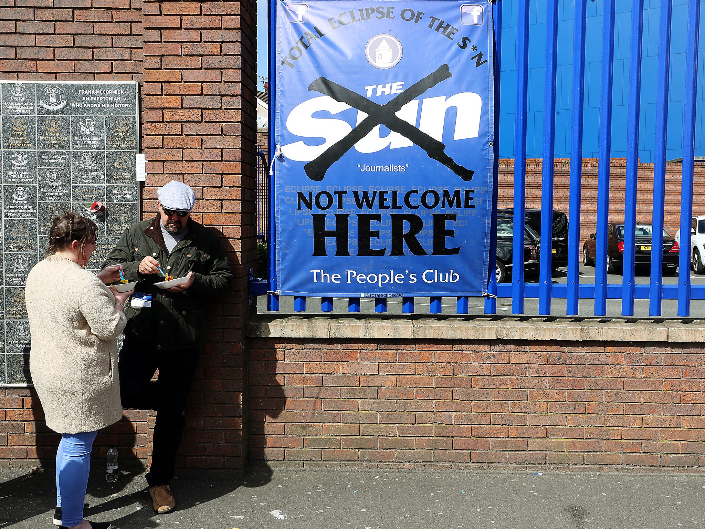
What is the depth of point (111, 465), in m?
3.844
